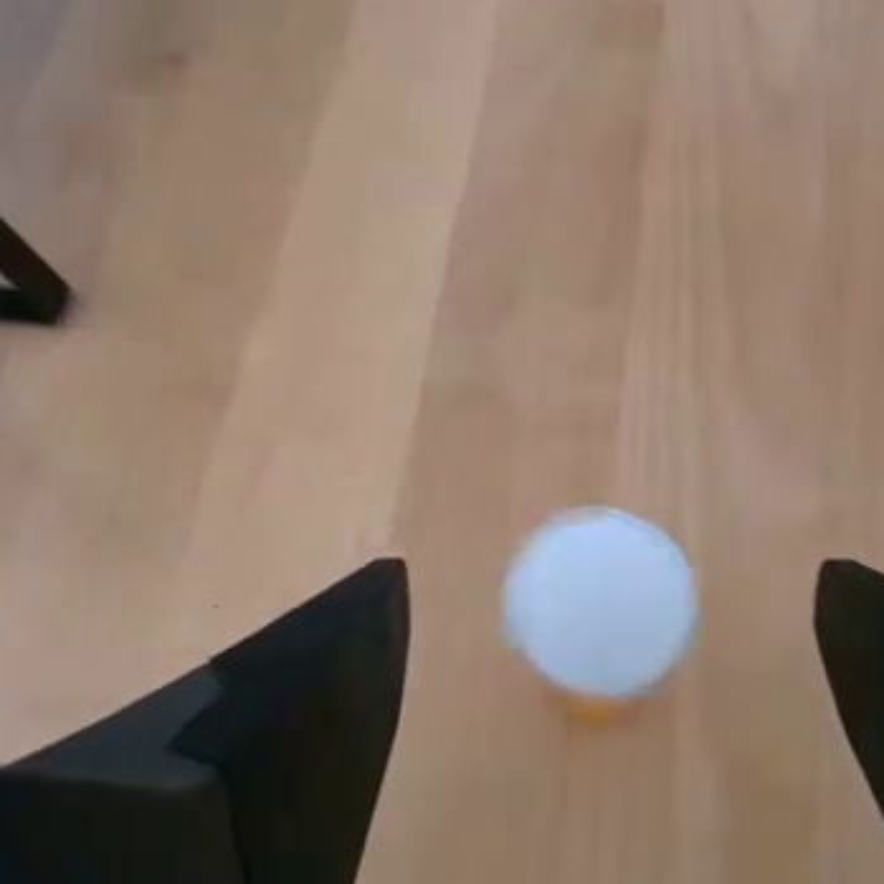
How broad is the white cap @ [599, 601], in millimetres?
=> roughly 26 mm
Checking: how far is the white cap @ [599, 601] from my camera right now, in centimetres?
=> Around 11.1 cm.
